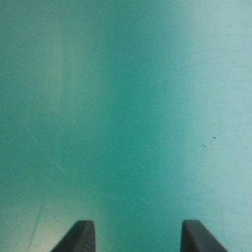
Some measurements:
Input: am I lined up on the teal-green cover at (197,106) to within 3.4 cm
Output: no
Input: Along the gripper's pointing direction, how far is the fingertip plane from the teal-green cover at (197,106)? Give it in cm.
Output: The teal-green cover at (197,106): 26.7 cm.
